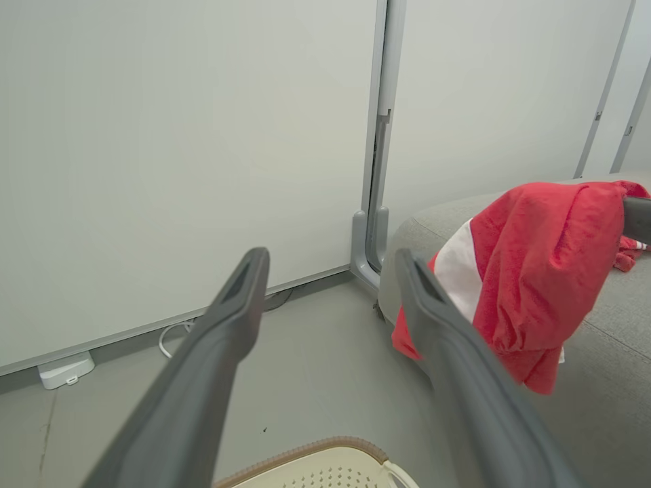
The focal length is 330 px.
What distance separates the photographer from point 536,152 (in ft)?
3.741

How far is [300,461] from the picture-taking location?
1.381ft

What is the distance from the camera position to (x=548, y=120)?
3.595 feet

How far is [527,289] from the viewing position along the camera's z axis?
0.185 metres

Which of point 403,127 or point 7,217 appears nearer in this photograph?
point 7,217

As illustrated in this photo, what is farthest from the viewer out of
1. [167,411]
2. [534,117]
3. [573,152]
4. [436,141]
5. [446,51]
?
[573,152]

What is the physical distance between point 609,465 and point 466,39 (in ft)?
2.926

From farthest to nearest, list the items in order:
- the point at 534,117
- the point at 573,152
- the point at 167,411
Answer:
the point at 573,152 → the point at 534,117 → the point at 167,411

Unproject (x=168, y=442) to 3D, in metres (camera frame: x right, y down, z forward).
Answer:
(-0.026, 0.033, 0.055)

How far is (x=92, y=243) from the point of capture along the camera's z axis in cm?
61.4

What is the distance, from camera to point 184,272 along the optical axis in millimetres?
725

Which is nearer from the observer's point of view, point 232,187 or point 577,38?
point 232,187

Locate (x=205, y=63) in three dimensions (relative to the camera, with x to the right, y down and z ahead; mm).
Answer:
(-209, -317, 575)

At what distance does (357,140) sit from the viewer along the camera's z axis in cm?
79.3

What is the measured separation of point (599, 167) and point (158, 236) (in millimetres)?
1588

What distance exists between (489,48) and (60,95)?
955 millimetres

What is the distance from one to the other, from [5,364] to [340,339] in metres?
0.663

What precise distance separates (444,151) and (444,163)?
3.9cm

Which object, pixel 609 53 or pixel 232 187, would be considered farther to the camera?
pixel 609 53

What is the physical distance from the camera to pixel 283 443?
58.5 centimetres

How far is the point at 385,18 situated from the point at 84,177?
26.51 inches

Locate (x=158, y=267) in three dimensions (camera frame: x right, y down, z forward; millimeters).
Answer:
(-340, 47, 692)

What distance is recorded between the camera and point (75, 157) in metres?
0.545
